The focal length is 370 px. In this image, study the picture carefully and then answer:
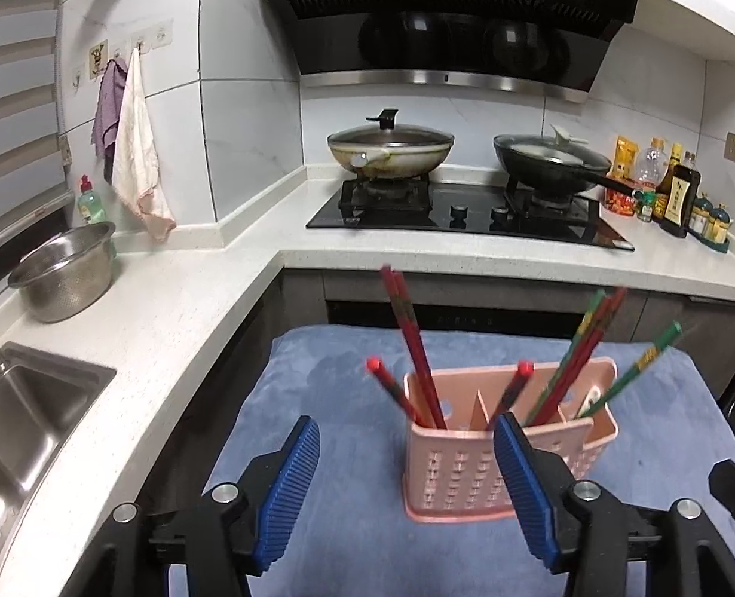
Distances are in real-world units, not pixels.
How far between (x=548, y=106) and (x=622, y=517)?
1242mm

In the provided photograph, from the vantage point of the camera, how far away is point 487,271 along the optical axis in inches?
26.32

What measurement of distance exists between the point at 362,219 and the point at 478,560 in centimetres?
70.5

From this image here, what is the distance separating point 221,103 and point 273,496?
795 millimetres

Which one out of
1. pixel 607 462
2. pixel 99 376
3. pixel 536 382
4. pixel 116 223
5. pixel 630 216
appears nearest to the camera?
pixel 536 382

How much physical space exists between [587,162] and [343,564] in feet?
3.11

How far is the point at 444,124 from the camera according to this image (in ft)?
3.49

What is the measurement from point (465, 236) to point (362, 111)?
0.64 m

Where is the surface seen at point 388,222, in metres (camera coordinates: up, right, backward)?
(0.170, 0.045, -0.802)

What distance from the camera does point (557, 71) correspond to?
81.6cm

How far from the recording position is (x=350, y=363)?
503mm

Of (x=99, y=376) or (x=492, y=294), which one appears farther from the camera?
(x=492, y=294)

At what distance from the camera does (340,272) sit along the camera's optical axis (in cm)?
73.0

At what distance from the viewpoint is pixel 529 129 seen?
3.336 ft

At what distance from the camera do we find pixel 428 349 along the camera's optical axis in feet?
1.68

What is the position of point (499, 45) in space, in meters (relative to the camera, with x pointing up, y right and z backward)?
(0.714, 0.343, -0.797)

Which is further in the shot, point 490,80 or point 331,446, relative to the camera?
point 490,80

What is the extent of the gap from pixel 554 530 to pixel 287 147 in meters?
1.16

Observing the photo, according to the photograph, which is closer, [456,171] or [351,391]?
[351,391]

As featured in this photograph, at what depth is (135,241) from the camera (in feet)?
2.48

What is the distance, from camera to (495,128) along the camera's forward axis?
1039 mm

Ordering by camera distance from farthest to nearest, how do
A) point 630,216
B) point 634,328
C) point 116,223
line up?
point 630,216, point 116,223, point 634,328

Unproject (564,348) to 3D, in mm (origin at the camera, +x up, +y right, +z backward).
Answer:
(-73, 299, -499)
